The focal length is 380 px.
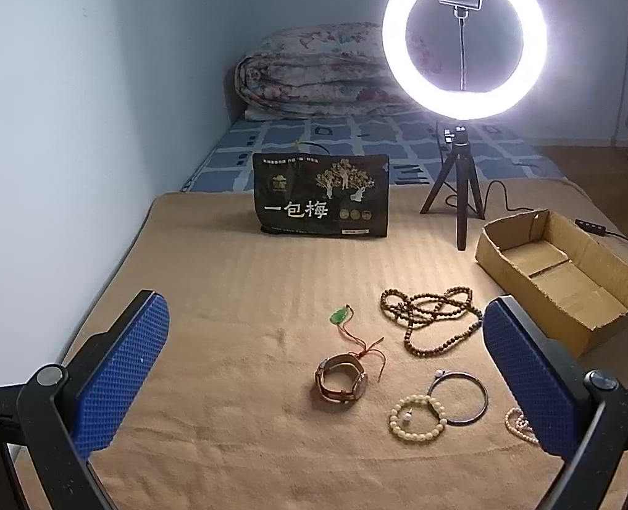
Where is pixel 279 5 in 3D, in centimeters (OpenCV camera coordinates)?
(-16.4, -110.8, 143.5)

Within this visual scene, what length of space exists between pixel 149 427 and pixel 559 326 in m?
0.500

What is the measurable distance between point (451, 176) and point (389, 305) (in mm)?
478

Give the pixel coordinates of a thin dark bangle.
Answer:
(457, 399)

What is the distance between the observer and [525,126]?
177.0 cm

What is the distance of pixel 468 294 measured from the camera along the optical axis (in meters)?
0.516

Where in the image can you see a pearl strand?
(520, 423)

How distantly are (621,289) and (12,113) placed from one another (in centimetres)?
88.5

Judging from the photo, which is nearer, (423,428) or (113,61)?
(423,428)

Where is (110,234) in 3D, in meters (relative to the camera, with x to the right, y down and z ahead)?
(-0.360, -0.023, 0.607)

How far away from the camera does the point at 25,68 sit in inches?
13.67

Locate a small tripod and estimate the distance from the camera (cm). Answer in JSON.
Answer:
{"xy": [462, 181], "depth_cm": 60.1}

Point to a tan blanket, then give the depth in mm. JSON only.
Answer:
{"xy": [258, 281], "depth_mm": 587}

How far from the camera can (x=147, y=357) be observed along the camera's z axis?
0.100 meters

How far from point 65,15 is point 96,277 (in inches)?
16.71

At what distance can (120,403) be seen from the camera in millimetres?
84

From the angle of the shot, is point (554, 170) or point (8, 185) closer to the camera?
point (8, 185)

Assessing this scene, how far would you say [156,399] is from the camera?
0.409 metres

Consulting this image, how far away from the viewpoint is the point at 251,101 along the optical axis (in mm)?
1257

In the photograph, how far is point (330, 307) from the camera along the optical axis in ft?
1.750

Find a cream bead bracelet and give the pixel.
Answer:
(415, 418)

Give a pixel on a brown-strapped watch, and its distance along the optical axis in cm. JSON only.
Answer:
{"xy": [340, 381], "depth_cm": 43.1}

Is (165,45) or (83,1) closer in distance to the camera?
(83,1)
